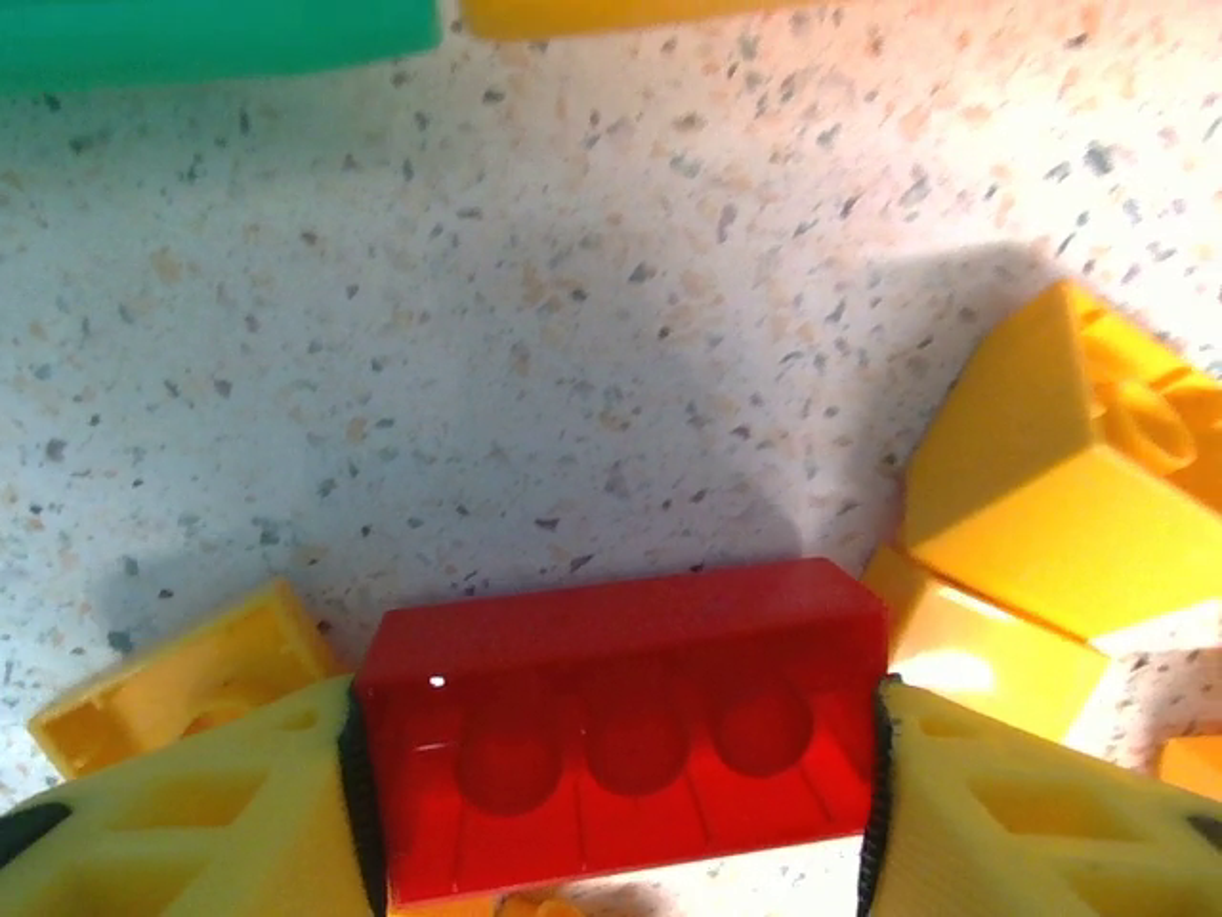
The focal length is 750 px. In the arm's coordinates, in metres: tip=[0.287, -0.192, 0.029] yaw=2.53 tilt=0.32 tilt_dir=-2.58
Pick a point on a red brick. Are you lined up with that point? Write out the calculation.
Red brick: at (621, 726)
Where the gripper would land: (620, 730)
Error right in the picture ~ -0.001 m
Error up in the picture ~ 0.005 m
Picture right, in the arm's axes = (cos(yaw), sin(yaw)) = (cos(2.53), sin(2.53)) = (-0.819, 0.574)
Picture up, in the arm's axes = (-sin(yaw), cos(yaw)) = (-0.574, -0.819)
Move = error right * picture right + error up * picture up = -0.001 * (-0.819, 0.574) + 0.005 * (-0.574, -0.819) = (-0.002, -0.005) m
New position = tip + move = (0.287, -0.192) + (-0.002, -0.005) = (0.285, -0.197) m
Distance to move = sqrt((-0.002)**2 + (-0.005)**2) = 0.005 m
Lined up (within 0.02 m)? 0.005 < 0.02, so yes
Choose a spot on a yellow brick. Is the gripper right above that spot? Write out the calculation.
Yellow brick: at (1060, 480)
Where the gripper would land: (620, 730)
Error right in the picture ~ 0.049 m
Error up in the picture ~ 0.033 m
Picture right, in the arm's axes = (cos(yaw), sin(yaw)) = (cos(2.53), sin(2.53)) = (-0.819, 0.574)
Picture up, in the arm's axes = (-sin(yaw), cos(yaw)) = (-0.574, -0.819)
Move = error right * picture right + error up * picture up = 0.049 * (-0.819, 0.574) + 0.033 * (-0.574, -0.819) = (-0.059, 0.001) m
New position = tip + move = (0.287, -0.192) + (-0.059, 0.001) = (0.228, -0.191) m
Distance to move = sqrt((-0.059)**2 + 0.001**2) = 0.059 m
Lined up (within 0.02 m)? 0.059 >= 0.02, so no
